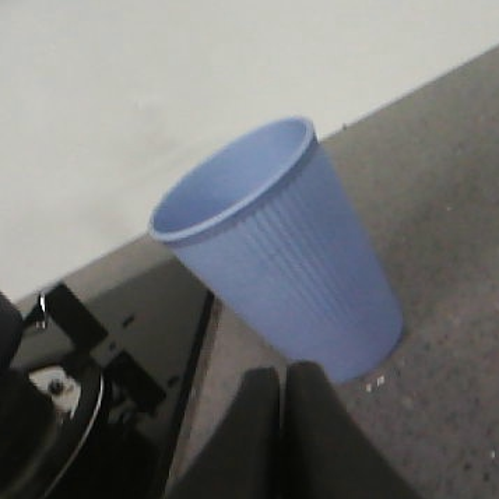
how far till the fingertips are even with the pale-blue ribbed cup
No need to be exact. 14cm
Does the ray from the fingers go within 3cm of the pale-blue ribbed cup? yes
